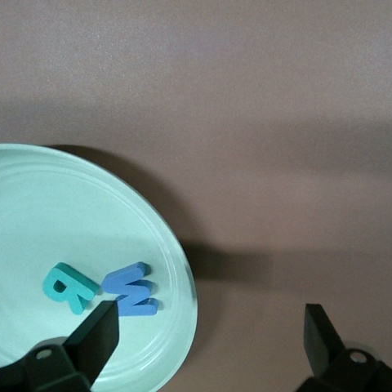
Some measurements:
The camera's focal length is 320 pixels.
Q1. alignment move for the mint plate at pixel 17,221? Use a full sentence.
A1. The horizontal and vertical correction to target the mint plate at pixel 17,221 is 5.3in left and 1.7in up.

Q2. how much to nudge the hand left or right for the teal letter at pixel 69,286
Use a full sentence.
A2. Taken left-right from the claw, the teal letter at pixel 69,286 is located 4.0in left.

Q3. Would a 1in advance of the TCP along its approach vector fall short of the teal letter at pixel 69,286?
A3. Yes.

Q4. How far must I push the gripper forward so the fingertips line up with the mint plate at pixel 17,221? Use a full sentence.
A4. The forward offset of the mint plate at pixel 17,221 from the gripper's fingertips along the gripper's pointing direction is 2.0in.

